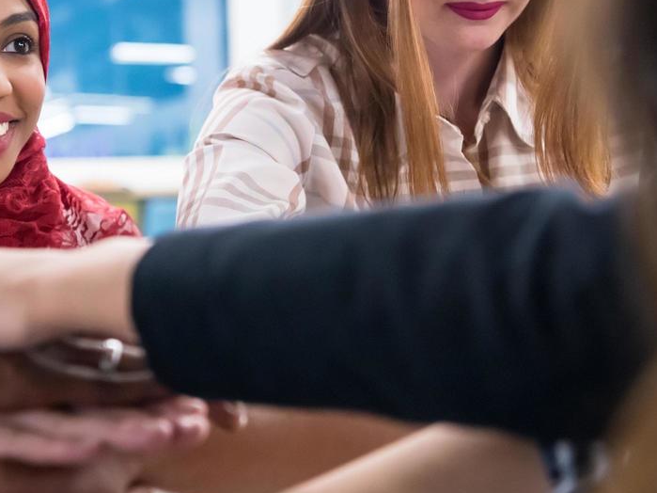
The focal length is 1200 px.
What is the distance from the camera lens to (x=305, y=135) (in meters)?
1.72

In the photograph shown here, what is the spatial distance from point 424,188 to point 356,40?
25cm

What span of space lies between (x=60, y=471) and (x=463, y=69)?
1202 mm

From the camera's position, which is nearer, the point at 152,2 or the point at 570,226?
the point at 570,226

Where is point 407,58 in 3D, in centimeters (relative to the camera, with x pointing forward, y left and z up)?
(176, -11, 27)

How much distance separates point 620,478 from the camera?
58 cm

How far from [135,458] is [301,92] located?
2.85 ft

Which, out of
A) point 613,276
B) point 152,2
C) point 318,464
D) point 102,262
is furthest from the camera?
point 152,2

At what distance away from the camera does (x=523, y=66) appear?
2005mm

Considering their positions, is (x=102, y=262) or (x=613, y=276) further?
(x=102, y=262)

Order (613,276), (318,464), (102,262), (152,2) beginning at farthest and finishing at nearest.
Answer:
(152,2)
(318,464)
(102,262)
(613,276)

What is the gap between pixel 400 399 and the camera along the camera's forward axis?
77 centimetres

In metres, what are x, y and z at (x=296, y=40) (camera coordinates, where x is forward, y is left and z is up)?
(1.88, 0.05, 0.32)

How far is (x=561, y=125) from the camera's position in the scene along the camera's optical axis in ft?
6.36

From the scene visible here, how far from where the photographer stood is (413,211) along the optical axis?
31.0 inches

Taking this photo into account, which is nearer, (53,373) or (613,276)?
(613,276)

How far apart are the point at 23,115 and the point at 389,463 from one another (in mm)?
1272

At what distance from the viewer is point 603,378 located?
72 cm

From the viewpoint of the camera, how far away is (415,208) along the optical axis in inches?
31.1

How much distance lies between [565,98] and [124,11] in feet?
32.2

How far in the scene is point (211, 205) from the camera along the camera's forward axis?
62.7 inches

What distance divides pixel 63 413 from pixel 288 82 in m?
0.91

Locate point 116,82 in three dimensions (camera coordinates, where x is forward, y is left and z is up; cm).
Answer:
(1115, 199, 154)
